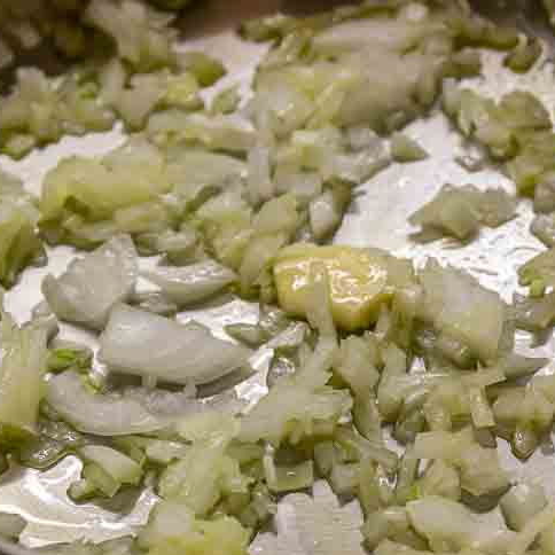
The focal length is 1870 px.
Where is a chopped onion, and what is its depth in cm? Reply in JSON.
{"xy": [166, 349], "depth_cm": 38.5}
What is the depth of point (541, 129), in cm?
43.6
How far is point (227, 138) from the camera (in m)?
0.431
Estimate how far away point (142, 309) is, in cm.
40.1
